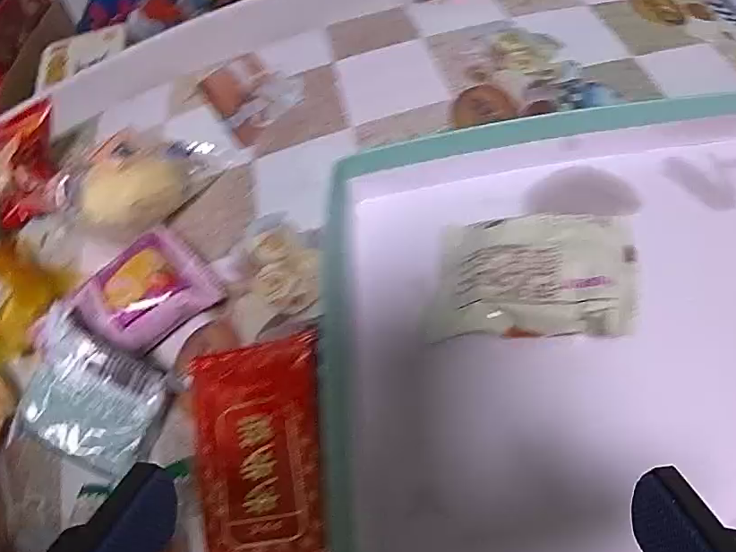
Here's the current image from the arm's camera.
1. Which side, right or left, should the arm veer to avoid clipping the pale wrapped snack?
left
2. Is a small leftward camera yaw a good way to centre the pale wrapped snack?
no
